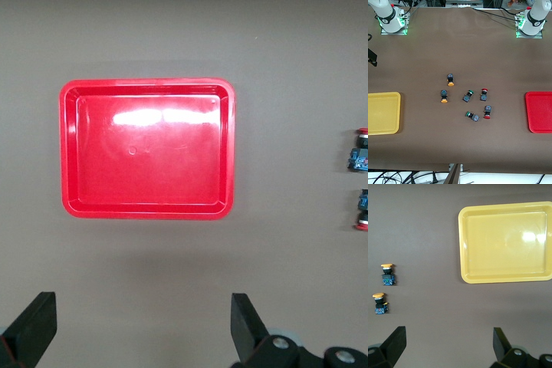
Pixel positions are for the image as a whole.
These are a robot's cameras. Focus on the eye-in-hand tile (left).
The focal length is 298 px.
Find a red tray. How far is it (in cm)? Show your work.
Position in the image: (145, 85)
Edge pixels: (60, 149), (234, 149)
Apparent size = 234 - 60 = 174 px
Physical size: about 33.1 cm
Distance from the camera = focal length * physical size / apparent size = 298 * 33.1 / 174 = 56.7 cm
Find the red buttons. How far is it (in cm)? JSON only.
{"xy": [364, 149], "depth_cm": 54.4}
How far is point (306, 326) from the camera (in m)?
0.61
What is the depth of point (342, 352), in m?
0.10
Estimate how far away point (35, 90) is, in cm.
59.2
